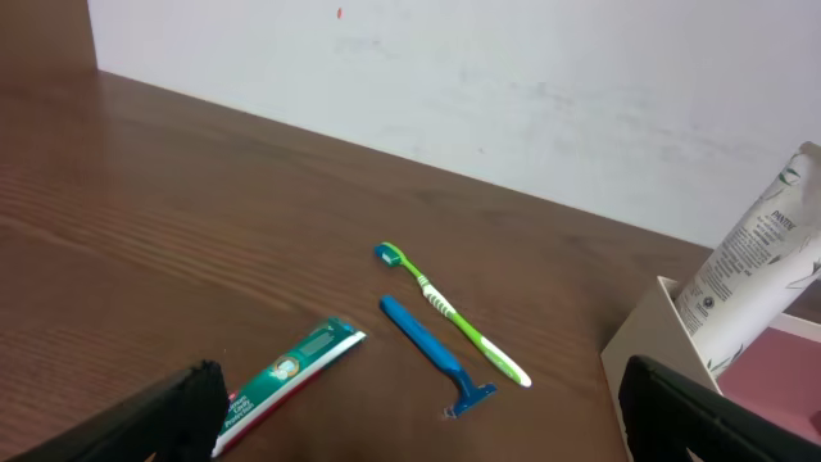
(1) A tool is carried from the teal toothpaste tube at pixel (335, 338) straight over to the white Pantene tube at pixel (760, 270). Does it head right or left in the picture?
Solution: right
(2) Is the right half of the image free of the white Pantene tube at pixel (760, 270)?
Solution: no
